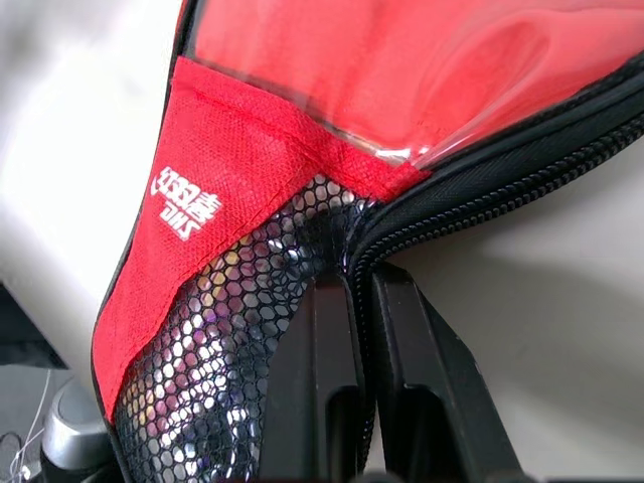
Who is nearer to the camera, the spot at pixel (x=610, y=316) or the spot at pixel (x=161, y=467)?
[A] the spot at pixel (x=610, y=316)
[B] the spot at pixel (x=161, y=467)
A
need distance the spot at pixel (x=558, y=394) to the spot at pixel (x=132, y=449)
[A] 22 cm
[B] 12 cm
B
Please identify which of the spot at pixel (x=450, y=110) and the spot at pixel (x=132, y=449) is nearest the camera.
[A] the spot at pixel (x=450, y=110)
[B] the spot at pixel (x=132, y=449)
A
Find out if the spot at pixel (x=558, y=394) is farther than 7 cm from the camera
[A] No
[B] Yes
B
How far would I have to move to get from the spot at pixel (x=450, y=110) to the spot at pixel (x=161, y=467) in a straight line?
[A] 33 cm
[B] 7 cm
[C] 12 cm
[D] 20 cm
C
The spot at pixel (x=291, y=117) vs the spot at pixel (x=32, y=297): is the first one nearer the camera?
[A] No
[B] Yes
B
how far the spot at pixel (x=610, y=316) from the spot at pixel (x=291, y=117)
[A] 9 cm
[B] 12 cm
A
